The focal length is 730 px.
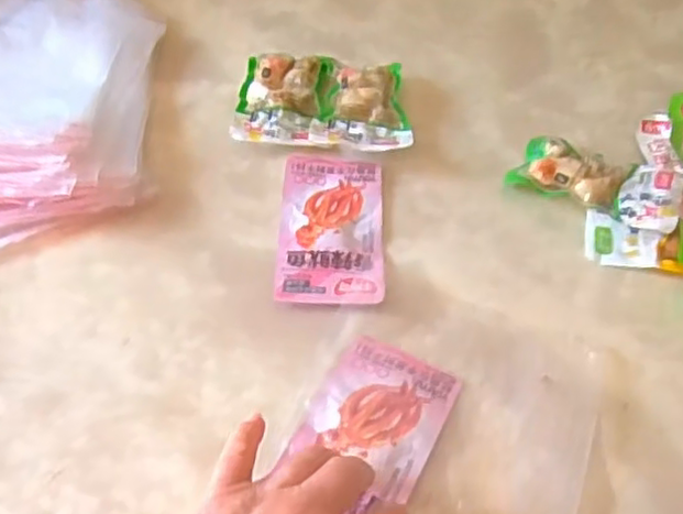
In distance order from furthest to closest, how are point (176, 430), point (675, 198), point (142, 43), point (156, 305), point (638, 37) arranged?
point (638, 37) > point (142, 43) > point (675, 198) > point (156, 305) > point (176, 430)

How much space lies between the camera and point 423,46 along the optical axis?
692 mm

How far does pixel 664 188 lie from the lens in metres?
0.547

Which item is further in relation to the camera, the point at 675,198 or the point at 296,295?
the point at 675,198

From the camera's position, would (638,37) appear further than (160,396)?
Yes

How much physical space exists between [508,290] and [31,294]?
32.0 centimetres

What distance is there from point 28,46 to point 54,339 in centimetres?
29.0

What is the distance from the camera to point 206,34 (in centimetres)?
67.9

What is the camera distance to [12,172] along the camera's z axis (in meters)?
0.502

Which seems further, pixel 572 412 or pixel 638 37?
pixel 638 37

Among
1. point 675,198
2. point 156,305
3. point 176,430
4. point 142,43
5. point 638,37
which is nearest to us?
point 176,430

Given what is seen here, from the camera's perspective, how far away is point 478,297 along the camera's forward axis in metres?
0.499

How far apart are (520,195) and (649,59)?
0.811 feet

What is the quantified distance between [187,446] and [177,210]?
0.608ft

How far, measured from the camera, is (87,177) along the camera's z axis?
1.675 ft

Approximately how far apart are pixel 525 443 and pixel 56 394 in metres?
0.278

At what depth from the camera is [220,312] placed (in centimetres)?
47.8

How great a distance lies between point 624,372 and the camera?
1.522ft

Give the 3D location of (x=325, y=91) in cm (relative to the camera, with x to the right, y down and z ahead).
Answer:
(-1.4, -13.7, 61.1)

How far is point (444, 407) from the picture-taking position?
43.4 centimetres

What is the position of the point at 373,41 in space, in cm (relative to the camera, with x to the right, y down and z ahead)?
(3.0, -20.3, 69.5)

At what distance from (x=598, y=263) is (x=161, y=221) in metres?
0.314

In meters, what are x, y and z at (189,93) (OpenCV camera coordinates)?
(-0.129, -0.139, 0.626)
